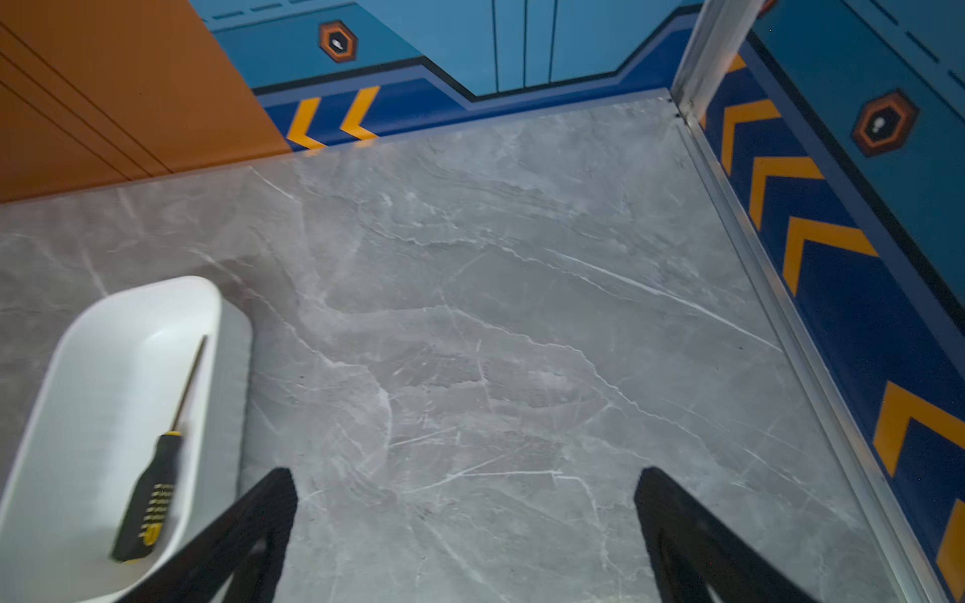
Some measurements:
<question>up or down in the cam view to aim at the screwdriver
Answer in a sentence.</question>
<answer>For the jaws to point directly at the screwdriver, the camera frame direction is down.</answer>
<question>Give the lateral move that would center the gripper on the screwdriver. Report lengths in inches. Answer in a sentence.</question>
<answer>Seen from the wrist camera, the screwdriver is offset from the fingertips by 11.2 inches left.</answer>
